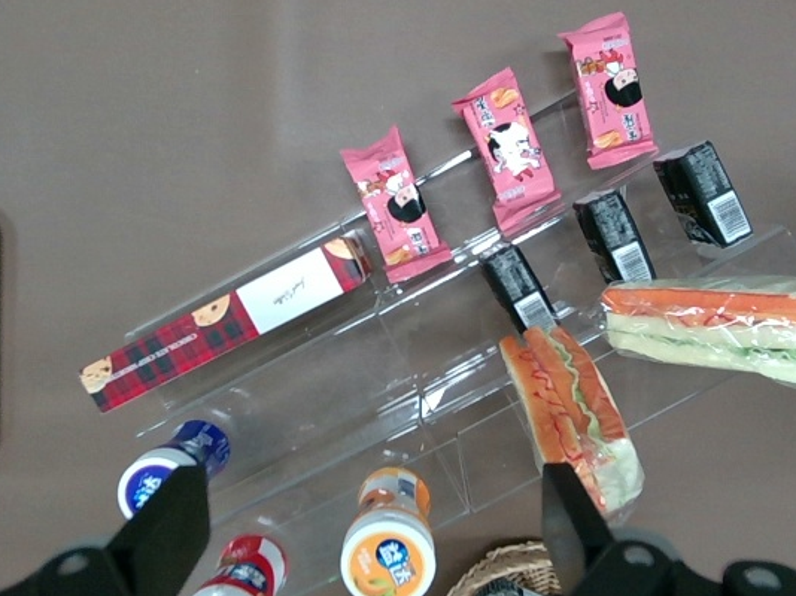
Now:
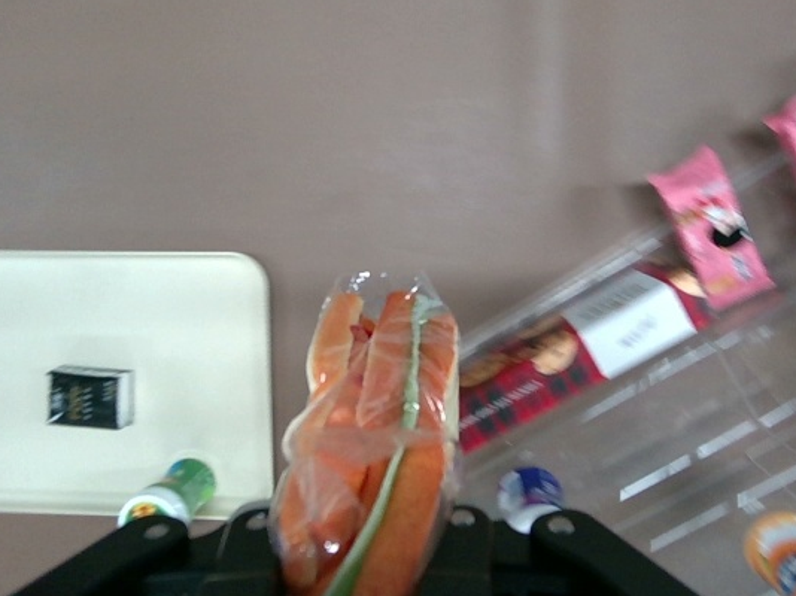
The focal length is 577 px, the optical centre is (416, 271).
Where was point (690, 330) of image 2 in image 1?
[340, 291]
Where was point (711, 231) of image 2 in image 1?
[390, 204]
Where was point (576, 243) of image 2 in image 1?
[295, 214]
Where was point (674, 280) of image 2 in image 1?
[327, 244]
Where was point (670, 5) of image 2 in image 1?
out of view
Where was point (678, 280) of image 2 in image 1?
[330, 244]
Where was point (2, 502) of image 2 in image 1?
out of view
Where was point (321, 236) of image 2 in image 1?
[52, 192]
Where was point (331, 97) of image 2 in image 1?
[67, 58]
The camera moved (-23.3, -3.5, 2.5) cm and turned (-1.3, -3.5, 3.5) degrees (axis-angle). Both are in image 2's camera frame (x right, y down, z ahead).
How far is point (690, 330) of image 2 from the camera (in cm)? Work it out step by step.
Match in image 1: (340, 291)
Lens distortion: small
With the camera's turn undone = (340, 291) rotated by (1.3, 3.5, -3.5) degrees = (377, 281)
Shift in x = 377 − 690 = -313 px
Pixels from centre = 377 − 416 = -39 px
Depth = (focal length × move right − pixels from centre × move ahead) ÷ shift = (577 × (-23.3) − (-39) × 2.5) ÷ (-313) = (-13444.1 − (-97.5)) ÷ (-313) = -13346.6 ÷ (-313) = 42.6 cm
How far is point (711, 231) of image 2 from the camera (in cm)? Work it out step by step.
Match in image 1: (390, 204)
Lens distortion: small
With the camera's turn undone = (390, 204) rotated by (1.3, 3.5, -3.5) degrees = (421, 191)
Shift in x = 421 − 711 = -290 px
Pixels from centre = 421 − 416 = 5 px
Depth = (focal length × move right − pixels from centre × move ahead) ÷ shift = (577 × (-23.3) − 5 × 2.5) ÷ (-290) = (-13444.1 − 12.5) ÷ (-290) = -13456.6 ÷ (-290) = 46.4 cm
